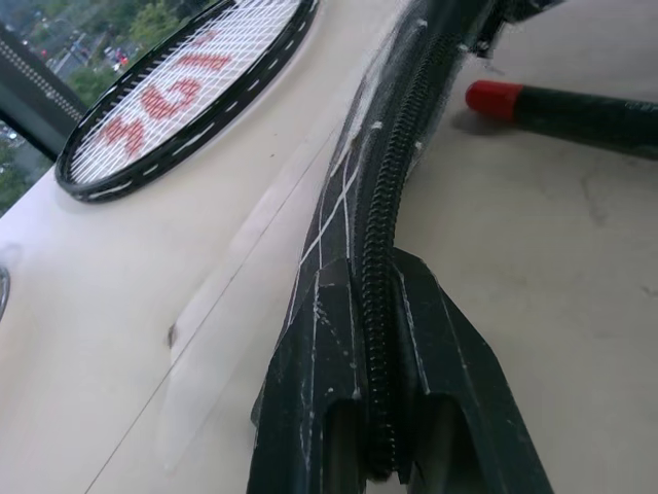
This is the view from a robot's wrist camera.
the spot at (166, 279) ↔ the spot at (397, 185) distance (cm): 20.0
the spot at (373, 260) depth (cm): 7.3
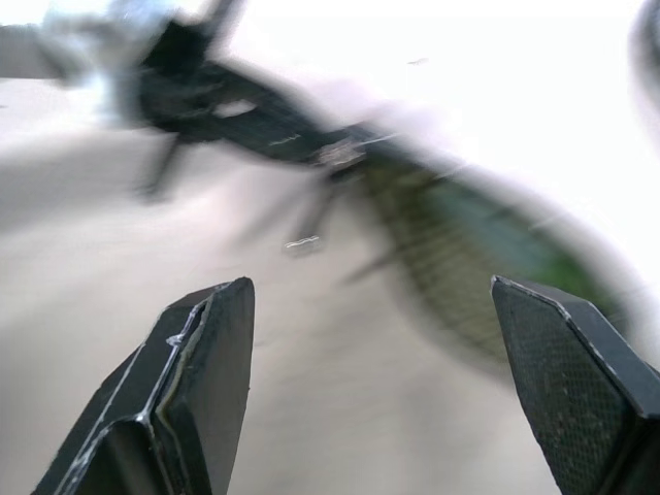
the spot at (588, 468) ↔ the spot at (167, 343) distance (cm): 7.1
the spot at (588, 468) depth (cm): 6.5
